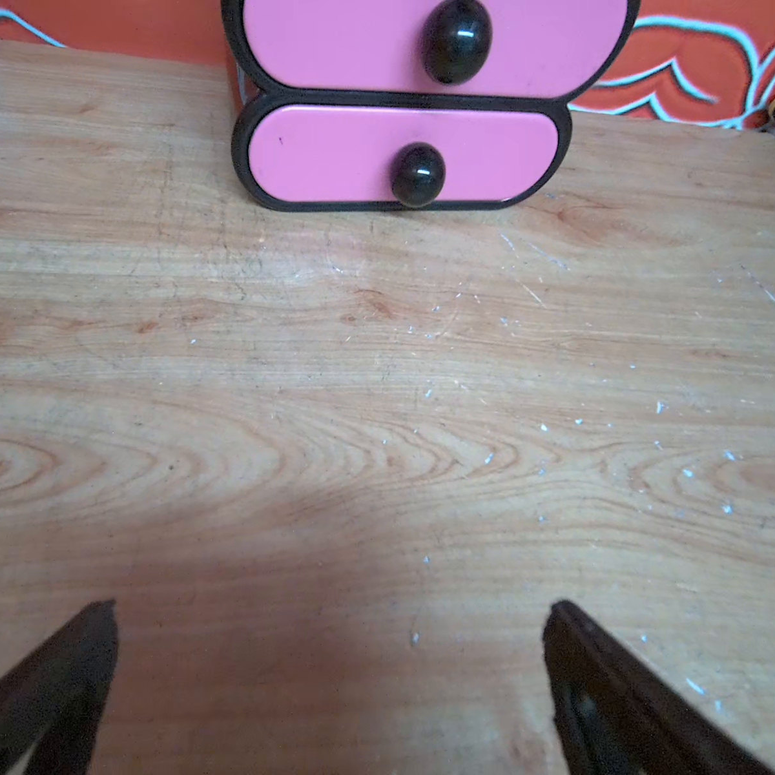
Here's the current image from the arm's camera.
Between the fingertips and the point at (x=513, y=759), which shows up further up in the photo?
The fingertips.
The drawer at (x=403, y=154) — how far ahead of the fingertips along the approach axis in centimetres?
20.1cm.
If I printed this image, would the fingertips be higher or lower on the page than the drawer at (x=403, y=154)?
Lower.
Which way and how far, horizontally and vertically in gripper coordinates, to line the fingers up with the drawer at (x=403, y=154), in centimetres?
Right 4.4cm, up 8.2cm.
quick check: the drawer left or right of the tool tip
Right!
